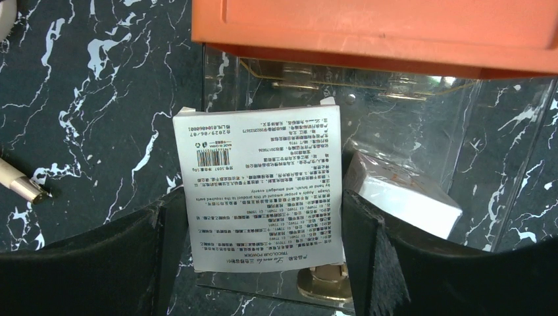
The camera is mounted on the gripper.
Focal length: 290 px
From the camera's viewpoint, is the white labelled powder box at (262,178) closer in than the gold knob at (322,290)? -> yes
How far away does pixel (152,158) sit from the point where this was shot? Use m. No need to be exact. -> 0.29 m
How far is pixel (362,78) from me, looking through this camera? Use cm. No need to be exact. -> 26 cm
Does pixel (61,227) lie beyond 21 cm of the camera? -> yes
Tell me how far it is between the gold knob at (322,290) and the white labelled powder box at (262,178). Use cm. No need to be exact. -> 9 cm
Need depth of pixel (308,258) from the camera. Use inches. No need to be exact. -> 6 in
